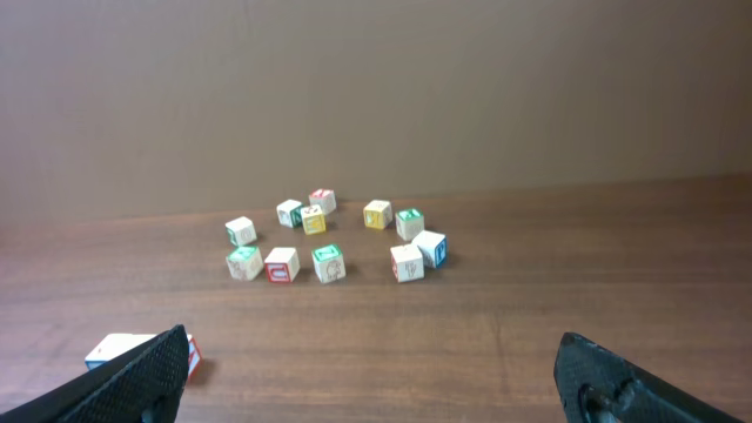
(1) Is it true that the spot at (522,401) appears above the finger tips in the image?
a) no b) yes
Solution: a
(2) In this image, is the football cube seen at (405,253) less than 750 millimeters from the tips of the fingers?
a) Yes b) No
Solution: a
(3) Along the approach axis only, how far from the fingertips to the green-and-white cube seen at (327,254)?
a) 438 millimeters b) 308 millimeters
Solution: b
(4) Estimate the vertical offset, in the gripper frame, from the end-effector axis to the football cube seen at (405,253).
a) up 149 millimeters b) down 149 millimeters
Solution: b
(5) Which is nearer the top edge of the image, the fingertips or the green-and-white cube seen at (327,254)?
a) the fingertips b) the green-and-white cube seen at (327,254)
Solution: b
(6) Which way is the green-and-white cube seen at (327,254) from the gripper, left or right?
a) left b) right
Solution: a
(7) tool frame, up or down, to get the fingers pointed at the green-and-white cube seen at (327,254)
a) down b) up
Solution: a
